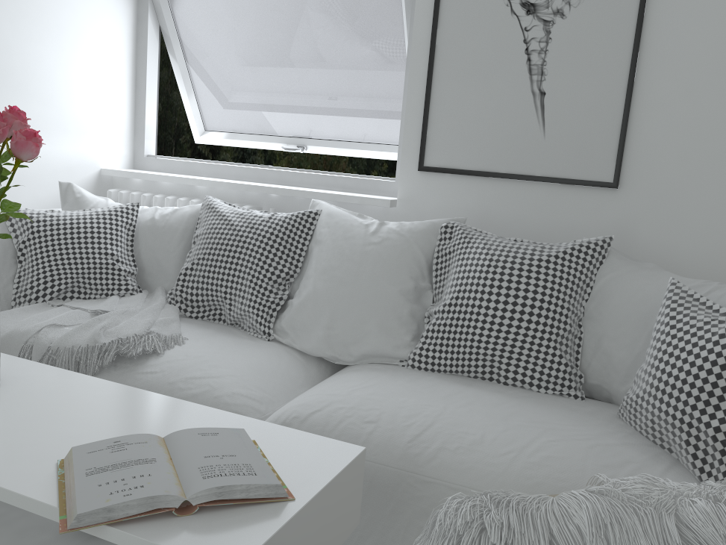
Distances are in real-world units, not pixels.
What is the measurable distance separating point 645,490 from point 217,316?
1.75 metres

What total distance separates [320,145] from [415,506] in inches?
82.8

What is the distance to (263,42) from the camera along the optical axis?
3.05 meters

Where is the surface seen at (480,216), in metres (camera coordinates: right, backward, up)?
(0.44, -2.46, 0.21)

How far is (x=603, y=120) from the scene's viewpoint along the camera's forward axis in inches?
88.6

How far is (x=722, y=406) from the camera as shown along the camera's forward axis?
1398 millimetres

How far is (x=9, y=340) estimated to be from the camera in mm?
1960

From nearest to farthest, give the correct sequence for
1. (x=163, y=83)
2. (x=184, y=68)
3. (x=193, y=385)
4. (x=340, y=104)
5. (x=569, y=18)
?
(x=193, y=385) < (x=569, y=18) < (x=340, y=104) < (x=184, y=68) < (x=163, y=83)

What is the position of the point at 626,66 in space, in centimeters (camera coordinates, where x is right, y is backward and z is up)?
(88, -220, 68)

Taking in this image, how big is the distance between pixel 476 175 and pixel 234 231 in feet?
2.95

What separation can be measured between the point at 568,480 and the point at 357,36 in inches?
82.4

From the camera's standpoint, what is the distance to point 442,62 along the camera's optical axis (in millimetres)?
2442

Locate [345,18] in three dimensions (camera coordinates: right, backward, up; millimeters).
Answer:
(-76, -2822, 1081)

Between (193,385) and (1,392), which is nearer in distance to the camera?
(1,392)

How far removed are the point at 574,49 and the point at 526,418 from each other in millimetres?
1324

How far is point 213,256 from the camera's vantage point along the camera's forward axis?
2.31 m

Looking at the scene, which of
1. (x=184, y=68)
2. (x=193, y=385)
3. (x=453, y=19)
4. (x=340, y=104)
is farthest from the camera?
(x=184, y=68)

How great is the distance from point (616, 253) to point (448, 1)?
112cm

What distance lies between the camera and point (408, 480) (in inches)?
59.8

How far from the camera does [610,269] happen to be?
1.92m

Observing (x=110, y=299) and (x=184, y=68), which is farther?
(x=184, y=68)

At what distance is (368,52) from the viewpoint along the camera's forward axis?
288cm

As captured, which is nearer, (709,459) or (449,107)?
(709,459)
